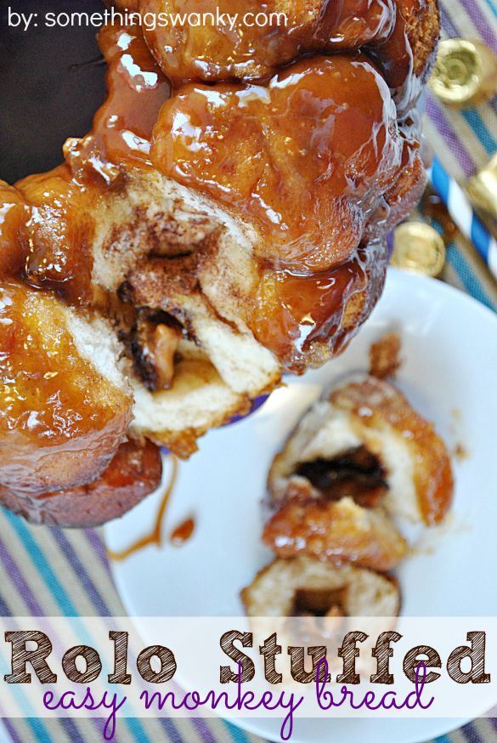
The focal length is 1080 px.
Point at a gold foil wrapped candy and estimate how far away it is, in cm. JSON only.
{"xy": [418, 249], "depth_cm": 36.9}
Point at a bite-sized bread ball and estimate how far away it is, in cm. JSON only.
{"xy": [319, 591], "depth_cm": 37.1}
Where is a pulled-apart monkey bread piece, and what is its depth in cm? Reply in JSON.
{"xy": [357, 477], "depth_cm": 37.2}
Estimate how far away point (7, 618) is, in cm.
37.5
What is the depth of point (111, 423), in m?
0.235
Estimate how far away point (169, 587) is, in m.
0.371
